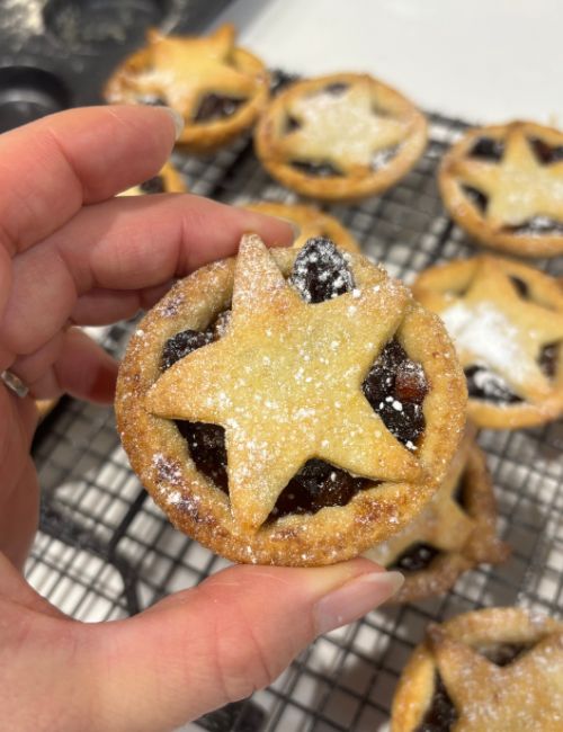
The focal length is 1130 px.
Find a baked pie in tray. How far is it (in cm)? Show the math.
Pixel: (292, 403)
Opposite edges: (116, 400), (464, 407)
Size in the image = √((464 − 116)² + (407 − 400)²) = 348 px
Physical size ≈ 6.7 cm
Depth = focal length × physical size / size in the image = 1130 × 6.7 / 348 = 21.8 cm
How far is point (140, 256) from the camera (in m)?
0.265
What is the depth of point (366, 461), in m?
0.209
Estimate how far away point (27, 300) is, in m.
0.252
